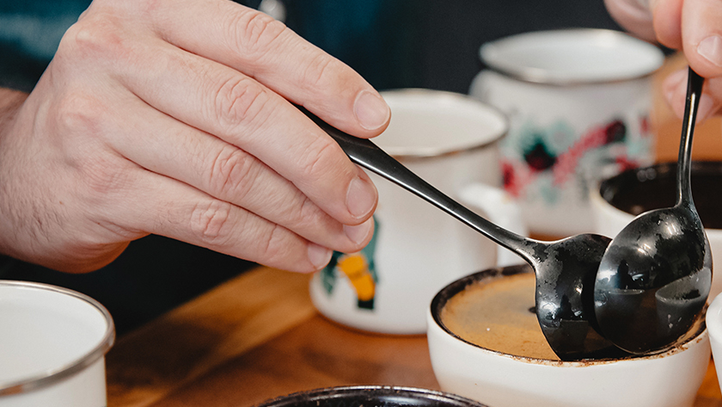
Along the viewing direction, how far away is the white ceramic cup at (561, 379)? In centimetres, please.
approximately 46.1 centimeters
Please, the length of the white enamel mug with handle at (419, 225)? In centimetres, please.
approximately 10.1 centimeters
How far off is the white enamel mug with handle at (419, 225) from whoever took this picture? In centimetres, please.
approximately 57.4 centimeters
